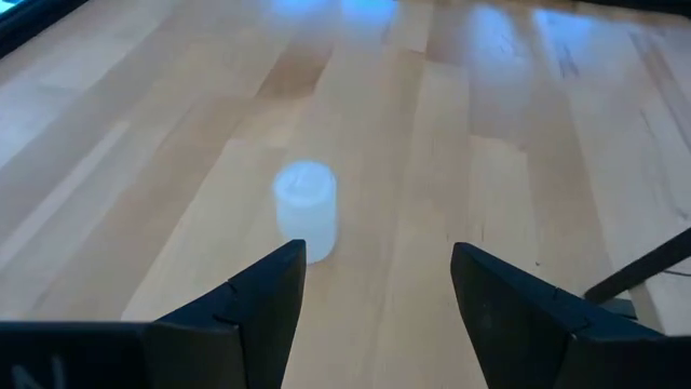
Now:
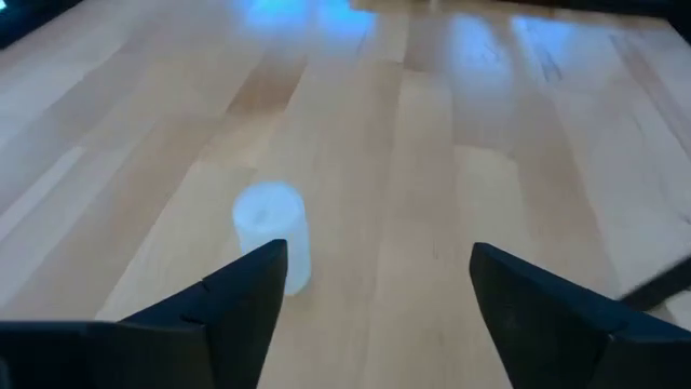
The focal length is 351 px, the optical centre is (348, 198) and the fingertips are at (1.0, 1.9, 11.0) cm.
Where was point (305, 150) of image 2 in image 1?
[330, 133]
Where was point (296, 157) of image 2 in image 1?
[322, 139]
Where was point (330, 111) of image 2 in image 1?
[355, 97]
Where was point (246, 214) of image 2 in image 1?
[286, 188]
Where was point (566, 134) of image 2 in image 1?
[576, 130]
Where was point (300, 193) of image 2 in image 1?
[332, 171]
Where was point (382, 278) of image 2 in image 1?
[398, 253]
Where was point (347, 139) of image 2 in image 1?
[369, 125]
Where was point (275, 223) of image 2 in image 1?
[310, 198]
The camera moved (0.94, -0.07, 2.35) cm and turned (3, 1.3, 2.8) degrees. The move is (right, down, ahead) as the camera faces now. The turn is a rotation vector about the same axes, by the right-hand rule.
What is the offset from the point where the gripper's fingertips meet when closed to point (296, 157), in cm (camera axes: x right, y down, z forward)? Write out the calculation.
Match in image 1: (322, 139)
Lens distortion: small
Corrected for the turn = (322, 139) rotated by (-3, -1.3, -2.8) degrees = (312, 159)
Parallax in x = 312 - 296 = 16 px
Pixels from centre = 312 - 348 = -36 px
Depth = (focal length * move right - pixels from centre * move ahead) / parallax = (351 * 0.94 - (-36) * 2.35) / 16 = (329.94 - (-84.6)) / 16 = 414.54 / 16 = 25.9 cm
Right of the camera = (x - centre x) * depth / focal length = (296 - 348) * 25.9 / 351 = -3.8 cm
Down from the camera = (y - centre y) * depth / focal length = (157 - 198) * 25.9 / 351 = -3.0 cm
From the fingertips = (right, down, depth) - fingertips = (-3.8, -3.0, 25.9) - (1.0, 1.9, 11.0) = (-4.8, -4.9, 14.9) cm
If I closed now, would that point be between the fingertips? no
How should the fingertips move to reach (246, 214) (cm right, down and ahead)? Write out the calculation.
Match in image 1: (286, 188)
Lens distortion: small
Corrected for the turn = (286, 188) rotated by (-3, -1.3, -2.8) degrees = (278, 210)
Parallax in x = 278 - 246 = 32 px
Pixels from centre = 278 - 348 = -70 px
Depth = (focal length * move right - pixels from centre * move ahead) / parallax = (351 * 0.94 - (-70) * 2.35) / 32 = (329.94 - (-164.5)) / 32 = 494.44 / 32 = 15.5 cm
Right of the camera = (x - centre x) * depth / focal length = (246 - 348) * 15.5 / 351 = -4.5 cm
Down from the camera = (y - centre y) * depth / focal length = (214 - 198) * 15.5 / 351 = 0.7 cm
From the fingertips = (right, down, depth) - fingertips = (-4.5, 0.7, 15.5) - (1.0, 1.9, 11.0) = (-5.5, -1.2, 4.5) cm
If I closed now, would that point be between the fingertips? no
